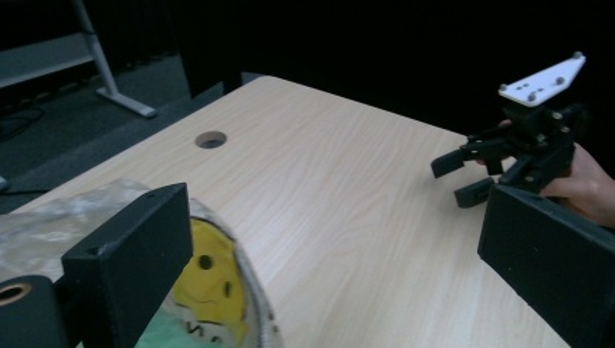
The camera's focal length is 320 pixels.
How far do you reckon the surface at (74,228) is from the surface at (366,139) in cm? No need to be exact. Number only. 43
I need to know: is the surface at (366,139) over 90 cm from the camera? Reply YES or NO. NO.
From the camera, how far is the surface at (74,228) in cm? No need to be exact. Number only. 16
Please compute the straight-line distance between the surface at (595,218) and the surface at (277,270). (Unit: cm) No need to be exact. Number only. 34
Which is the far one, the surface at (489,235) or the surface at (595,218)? surface at (595,218)
